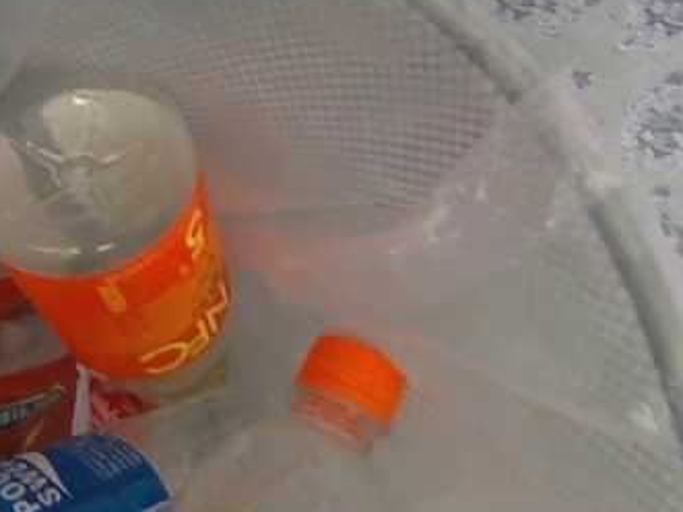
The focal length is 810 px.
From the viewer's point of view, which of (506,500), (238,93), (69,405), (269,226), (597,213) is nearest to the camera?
(597,213)

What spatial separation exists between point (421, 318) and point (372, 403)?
1.75 inches

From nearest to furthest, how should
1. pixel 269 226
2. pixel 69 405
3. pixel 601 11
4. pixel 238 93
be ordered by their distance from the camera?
pixel 238 93, pixel 269 226, pixel 69 405, pixel 601 11

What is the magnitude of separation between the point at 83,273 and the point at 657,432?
0.449 feet

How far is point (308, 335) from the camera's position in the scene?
9.77 inches

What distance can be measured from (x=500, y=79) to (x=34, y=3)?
11.3 centimetres

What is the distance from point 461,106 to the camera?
173mm

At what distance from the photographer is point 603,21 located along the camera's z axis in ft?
1.38

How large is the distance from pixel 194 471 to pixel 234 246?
0.222 feet

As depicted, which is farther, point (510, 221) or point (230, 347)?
point (230, 347)

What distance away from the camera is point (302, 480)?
0.23 metres

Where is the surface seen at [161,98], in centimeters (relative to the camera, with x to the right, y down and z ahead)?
(-4.9, -4.3, 22.1)

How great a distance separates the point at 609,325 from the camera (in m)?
0.17

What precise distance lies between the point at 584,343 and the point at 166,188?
113 mm

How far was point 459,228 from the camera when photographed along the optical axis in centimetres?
18.3

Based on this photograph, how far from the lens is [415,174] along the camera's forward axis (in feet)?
0.61

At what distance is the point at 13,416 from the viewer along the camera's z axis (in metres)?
0.26

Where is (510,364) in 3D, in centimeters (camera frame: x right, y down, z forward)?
(3.8, 2.4, 18.4)

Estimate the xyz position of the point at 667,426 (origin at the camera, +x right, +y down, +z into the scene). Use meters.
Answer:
(0.064, 0.033, 0.160)

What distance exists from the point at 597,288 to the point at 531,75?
47mm

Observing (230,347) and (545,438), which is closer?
(545,438)

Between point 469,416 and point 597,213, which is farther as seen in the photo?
point 469,416

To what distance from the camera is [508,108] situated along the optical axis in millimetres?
168
